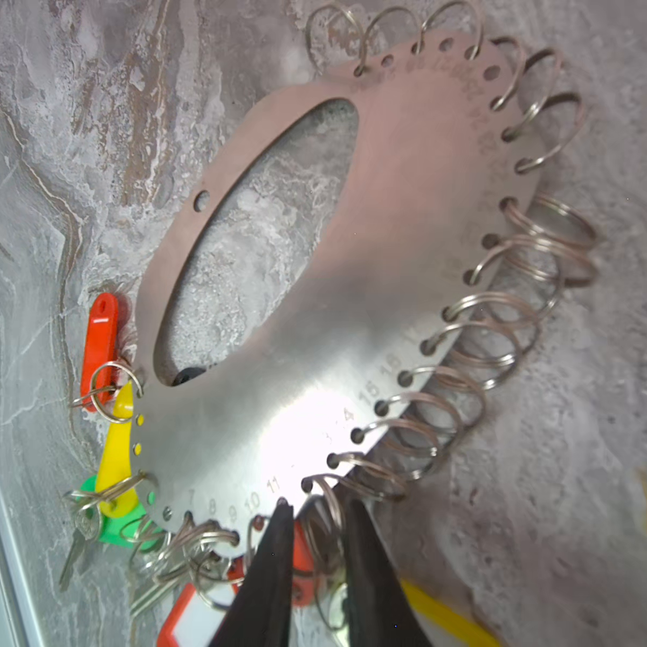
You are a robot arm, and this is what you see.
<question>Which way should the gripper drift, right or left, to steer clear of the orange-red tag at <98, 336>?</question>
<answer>right</answer>
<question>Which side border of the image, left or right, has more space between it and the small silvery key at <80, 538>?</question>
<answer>right</answer>
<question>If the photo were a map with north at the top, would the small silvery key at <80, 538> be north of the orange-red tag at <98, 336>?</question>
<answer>no</answer>
